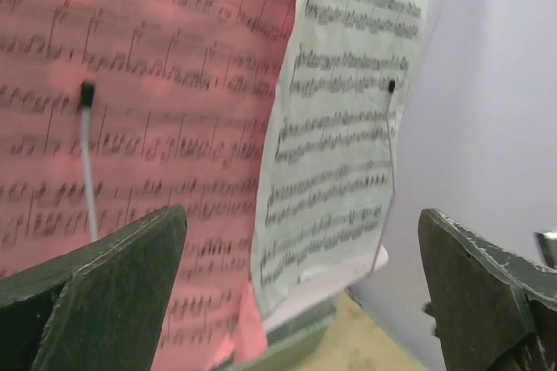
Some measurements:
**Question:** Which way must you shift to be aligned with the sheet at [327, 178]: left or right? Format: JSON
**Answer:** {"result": "right"}

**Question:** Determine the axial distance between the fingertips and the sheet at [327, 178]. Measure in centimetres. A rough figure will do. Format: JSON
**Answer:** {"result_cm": 16}

